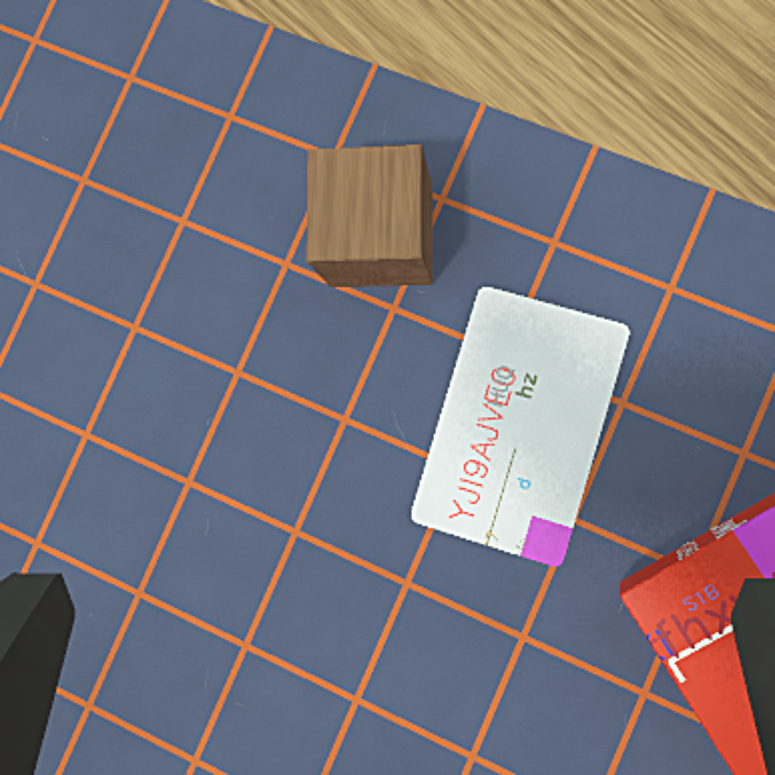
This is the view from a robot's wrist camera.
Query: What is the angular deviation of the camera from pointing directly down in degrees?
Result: 11°
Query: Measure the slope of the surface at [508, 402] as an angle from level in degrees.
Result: 0°
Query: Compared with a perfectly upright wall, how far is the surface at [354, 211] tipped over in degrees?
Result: 90°
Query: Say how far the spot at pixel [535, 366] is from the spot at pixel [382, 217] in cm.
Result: 7 cm
